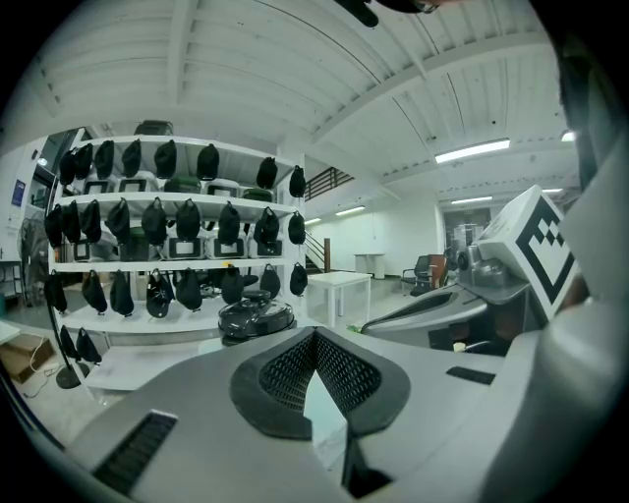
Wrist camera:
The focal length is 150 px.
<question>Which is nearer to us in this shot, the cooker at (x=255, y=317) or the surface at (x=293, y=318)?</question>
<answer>The cooker at (x=255, y=317).</answer>
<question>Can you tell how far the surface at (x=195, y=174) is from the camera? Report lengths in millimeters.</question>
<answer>Roughly 1082 mm.</answer>
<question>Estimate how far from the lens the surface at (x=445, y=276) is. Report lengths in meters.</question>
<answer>Roughly 1.825 m.</answer>
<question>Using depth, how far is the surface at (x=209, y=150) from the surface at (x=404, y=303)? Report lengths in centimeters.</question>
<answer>Roughly 361.3 cm.</answer>
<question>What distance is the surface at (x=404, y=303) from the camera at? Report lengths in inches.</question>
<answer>Roughly 106.0 in.</answer>
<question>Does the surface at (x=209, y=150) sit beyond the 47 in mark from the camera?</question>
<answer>No.</answer>
